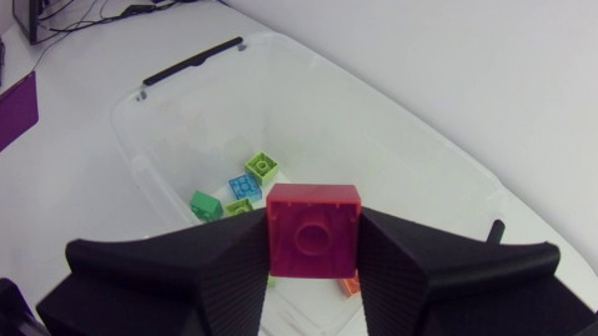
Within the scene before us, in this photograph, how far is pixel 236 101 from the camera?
0.296m

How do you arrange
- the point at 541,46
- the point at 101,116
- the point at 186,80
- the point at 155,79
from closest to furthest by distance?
1. the point at 155,79
2. the point at 186,80
3. the point at 541,46
4. the point at 101,116

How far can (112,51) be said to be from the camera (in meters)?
0.520

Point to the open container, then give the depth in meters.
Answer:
[172, 115], 0.241 meters

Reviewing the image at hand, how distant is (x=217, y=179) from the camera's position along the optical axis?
1.138ft

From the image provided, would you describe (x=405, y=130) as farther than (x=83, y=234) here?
No

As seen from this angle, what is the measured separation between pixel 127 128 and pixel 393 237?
0.199 m

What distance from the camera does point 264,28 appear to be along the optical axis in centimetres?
61.8

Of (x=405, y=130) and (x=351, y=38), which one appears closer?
(x=405, y=130)

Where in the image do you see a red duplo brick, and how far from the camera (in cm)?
(312, 227), 9.3 cm

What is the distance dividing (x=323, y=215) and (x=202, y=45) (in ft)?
1.900

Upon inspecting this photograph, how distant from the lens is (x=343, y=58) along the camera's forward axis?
0.535m

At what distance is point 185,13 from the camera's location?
640mm

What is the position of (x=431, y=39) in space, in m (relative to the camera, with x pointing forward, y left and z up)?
(0.385, -0.211, 0.203)

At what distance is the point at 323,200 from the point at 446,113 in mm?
443

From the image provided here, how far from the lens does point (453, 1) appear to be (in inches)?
12.59

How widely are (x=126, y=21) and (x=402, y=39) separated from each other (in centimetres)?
71.1

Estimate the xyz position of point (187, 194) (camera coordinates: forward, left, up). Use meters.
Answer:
(0.320, 0.132, -0.033)

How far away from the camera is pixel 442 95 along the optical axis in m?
0.430
